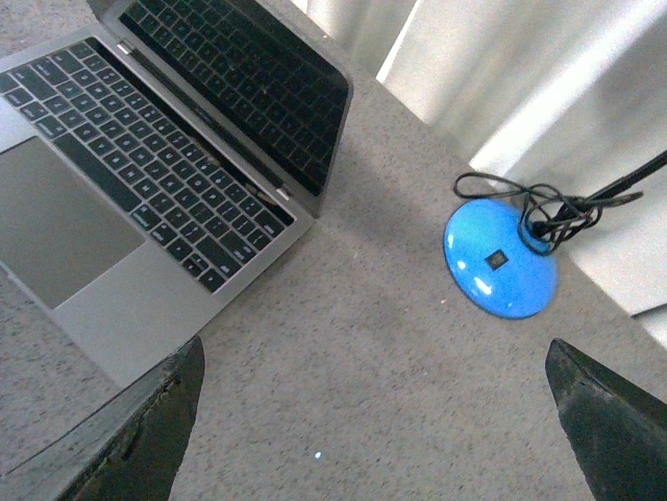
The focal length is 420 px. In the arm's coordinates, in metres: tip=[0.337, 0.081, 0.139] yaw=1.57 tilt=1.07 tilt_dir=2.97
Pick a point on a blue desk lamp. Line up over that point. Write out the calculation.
Blue desk lamp: pixel (501, 245)
Where the gripper would land: (245, 444)
Error right in the image ≈ 0.232 m
Error up in the image ≈ 0.190 m
Image right, in the arm's axes = (cos(yaw), sin(yaw)) = (cos(1.57), sin(1.57)) = (0.001, 1.000)
Image up, in the arm's axes = (-sin(yaw), cos(yaw)) = (-1.000, 0.001)
Move = error right · image right + error up · image up = 0.232 · (0.001, 1.000) + 0.190 · (-1.000, 0.001) = (-0.190, 0.232) m
Target = tip + move = (0.337, 0.081) + (-0.190, 0.232) = (0.147, 0.313) m
Distance to move = √((-0.190)² + 0.232²) = 0.300 m
Lined up before the move (within 0.02 m)? 0.300 ≥ 0.02, so no
